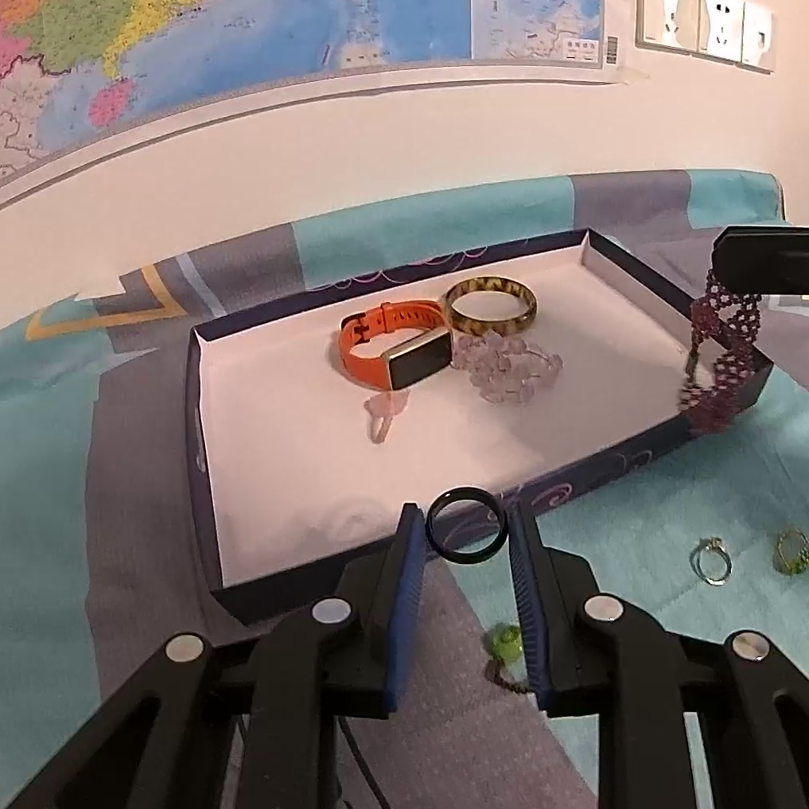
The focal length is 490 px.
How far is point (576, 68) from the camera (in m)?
0.36
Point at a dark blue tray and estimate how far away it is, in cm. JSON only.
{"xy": [203, 437], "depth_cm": 21.7}
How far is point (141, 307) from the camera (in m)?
0.31
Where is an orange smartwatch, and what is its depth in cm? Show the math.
Position in the image: (392, 351)
Endpoints: (342, 364), (449, 327)
Apparent size = sqrt((449 - 342)**2 + (364 - 327)**2) = 113 px
Physical size ~ 6.3 cm
Depth = focal length * physical size / apparent size = 490 * 6.3 / 113 = 27.3 cm
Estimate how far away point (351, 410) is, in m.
0.26
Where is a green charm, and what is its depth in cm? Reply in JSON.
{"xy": [507, 644], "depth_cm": 15.9}
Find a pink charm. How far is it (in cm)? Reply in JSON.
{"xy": [384, 418], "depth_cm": 24.8}
